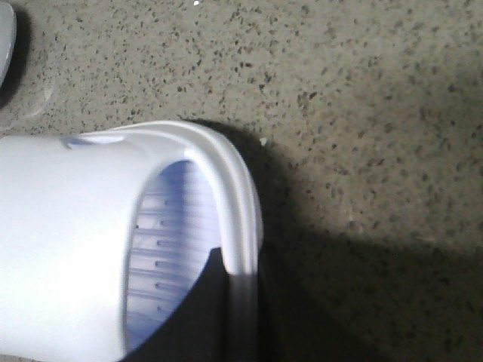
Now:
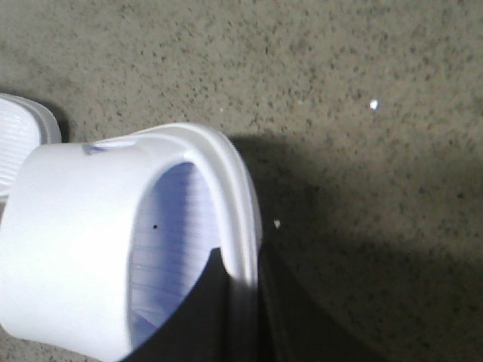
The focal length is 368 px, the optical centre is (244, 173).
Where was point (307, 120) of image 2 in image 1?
[302, 5]
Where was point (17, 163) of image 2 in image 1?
out of view
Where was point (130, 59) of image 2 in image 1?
out of view
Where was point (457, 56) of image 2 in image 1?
out of view
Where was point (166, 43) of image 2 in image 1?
out of view
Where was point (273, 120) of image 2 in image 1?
[259, 9]
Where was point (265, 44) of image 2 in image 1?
out of view
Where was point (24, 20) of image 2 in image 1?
out of view
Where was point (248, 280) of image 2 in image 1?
moved
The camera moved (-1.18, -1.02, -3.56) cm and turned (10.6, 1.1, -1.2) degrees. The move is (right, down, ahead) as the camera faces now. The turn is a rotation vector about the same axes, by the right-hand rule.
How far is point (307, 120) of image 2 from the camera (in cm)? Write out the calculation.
Match in image 1: (302, 5)
Lens distortion: small
Without the rotation = (302, 5) rotated by (-10.6, -1.1, 1.2) degrees = (294, 83)
Parallax in y = 83 − 120 = -37 px
Pixels from centre = 83 − 173 = -90 px
Depth = (focal length × move down − pixels from centre × move ahead) / parallax = (368 × (-1.02) − (-90) × (-3.56)) / (-37) = (-375.36 − 320.4) / (-37) = -695.76 / (-37) = 18.8 cm
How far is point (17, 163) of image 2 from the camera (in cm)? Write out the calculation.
Match in image 1: out of view, so can't triangulate
Estimated depth ≈ 27.7 cm
